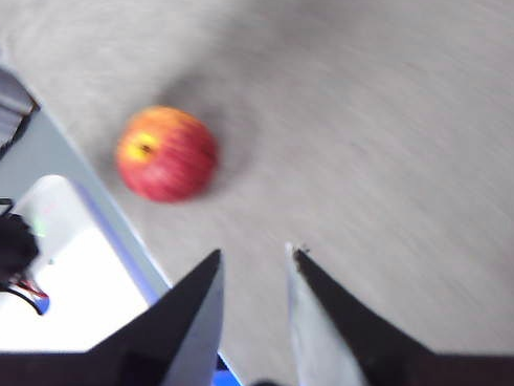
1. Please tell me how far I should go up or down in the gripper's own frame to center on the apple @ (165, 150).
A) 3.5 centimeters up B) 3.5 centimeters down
B)
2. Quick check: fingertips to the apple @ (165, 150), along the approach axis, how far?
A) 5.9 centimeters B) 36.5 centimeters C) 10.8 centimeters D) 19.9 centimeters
D)
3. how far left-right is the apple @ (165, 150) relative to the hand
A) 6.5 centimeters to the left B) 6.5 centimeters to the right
A)
